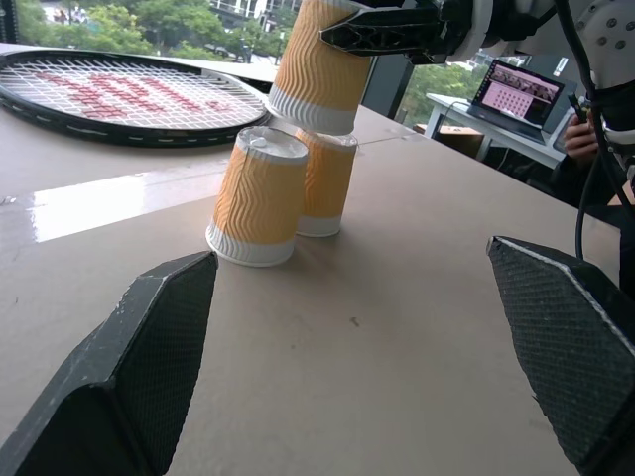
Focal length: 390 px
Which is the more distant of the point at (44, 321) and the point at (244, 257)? The point at (244, 257), I'd say.
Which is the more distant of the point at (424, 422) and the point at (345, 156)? The point at (345, 156), I'd say.
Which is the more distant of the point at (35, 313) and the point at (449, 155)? The point at (449, 155), I'd say.
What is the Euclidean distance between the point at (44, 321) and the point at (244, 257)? The distance is about 12.9 cm.
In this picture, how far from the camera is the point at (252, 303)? Depth: 26.1 cm.
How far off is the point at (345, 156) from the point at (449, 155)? I get 44.8 cm.
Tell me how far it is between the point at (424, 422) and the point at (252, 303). Estimated: 12.7 cm.
